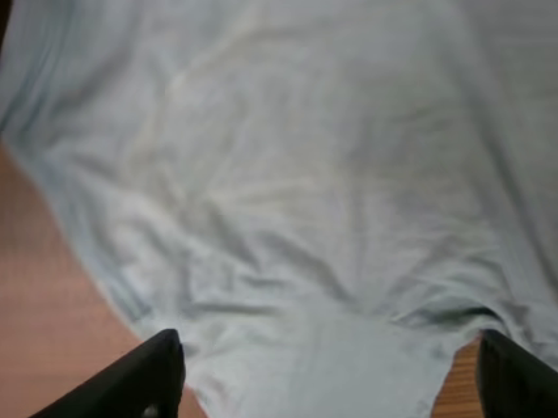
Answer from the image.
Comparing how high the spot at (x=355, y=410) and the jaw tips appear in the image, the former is lower.
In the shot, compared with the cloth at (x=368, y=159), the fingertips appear lower.
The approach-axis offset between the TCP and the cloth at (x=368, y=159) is 0.15 m.
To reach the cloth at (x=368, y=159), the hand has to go right.
